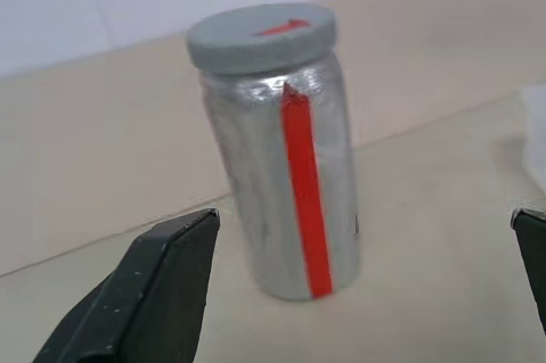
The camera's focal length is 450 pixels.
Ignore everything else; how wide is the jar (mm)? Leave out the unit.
49
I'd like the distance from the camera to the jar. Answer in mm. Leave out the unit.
169
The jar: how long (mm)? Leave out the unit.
123
